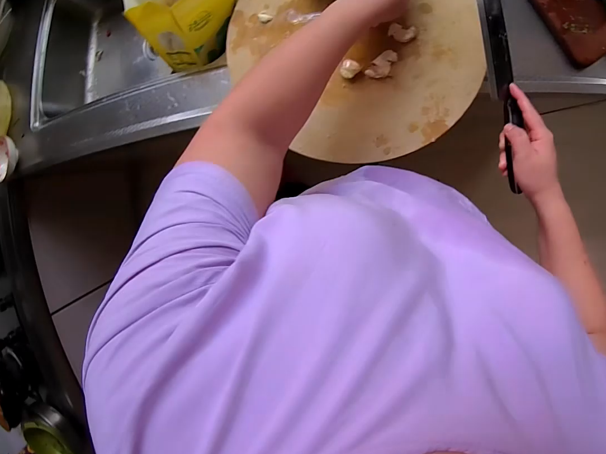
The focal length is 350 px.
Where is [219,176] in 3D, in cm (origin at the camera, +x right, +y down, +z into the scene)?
(-5.8, -3.3, 23.2)

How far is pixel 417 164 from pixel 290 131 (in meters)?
0.971

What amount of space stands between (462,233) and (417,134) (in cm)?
21.1

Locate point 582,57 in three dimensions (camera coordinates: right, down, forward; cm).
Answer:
(48.1, -30.7, 40.7)

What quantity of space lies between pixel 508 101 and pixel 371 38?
8.54 inches

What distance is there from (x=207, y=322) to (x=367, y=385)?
84mm

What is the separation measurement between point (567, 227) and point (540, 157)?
0.299 feet

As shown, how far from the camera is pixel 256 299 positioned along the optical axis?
0.177m

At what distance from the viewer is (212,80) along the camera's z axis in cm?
55.1

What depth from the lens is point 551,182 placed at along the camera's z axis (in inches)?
12.54

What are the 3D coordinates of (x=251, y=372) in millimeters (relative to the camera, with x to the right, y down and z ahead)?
(-27, 67, 150)

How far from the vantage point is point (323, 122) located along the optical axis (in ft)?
1.541

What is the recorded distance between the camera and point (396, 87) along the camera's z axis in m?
0.445

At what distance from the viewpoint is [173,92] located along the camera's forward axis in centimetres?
56.6

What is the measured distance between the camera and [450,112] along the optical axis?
43.6cm

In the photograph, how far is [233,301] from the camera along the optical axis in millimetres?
174

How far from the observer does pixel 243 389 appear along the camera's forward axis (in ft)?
0.476
